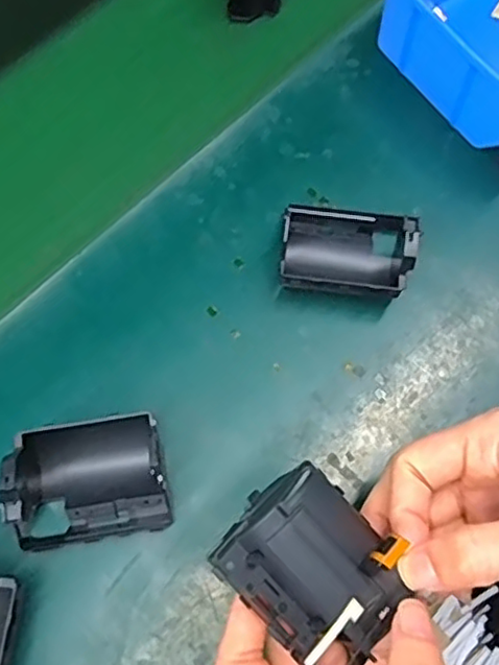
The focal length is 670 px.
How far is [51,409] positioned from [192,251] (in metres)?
0.11

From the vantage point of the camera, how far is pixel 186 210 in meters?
0.38

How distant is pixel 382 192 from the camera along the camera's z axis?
38.4 centimetres

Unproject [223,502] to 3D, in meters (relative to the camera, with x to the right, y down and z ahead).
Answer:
(-0.012, 0.084, 0.330)

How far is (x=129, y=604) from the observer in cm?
31.5

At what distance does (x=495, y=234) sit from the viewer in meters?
0.38

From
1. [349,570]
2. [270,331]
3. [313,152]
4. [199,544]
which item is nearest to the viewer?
[349,570]

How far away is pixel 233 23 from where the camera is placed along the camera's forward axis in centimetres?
43.9

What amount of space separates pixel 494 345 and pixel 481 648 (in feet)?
0.49

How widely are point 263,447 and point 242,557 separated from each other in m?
0.10

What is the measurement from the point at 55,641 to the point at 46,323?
15.5 centimetres

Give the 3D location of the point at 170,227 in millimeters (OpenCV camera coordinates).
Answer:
(-44, -59, 374)

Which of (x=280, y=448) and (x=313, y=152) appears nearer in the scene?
(x=280, y=448)

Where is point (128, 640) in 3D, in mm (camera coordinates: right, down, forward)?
(-55, 141, 310)

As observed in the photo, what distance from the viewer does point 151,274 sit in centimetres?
36.6

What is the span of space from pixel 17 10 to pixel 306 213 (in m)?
0.85

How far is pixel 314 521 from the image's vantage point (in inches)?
9.59

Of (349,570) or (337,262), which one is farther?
(337,262)

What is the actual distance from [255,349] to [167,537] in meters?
0.10

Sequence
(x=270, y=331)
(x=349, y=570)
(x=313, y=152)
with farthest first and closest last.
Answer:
(x=313, y=152) → (x=270, y=331) → (x=349, y=570)

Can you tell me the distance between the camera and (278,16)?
43.7 cm

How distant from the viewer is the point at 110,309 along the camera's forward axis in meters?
0.36
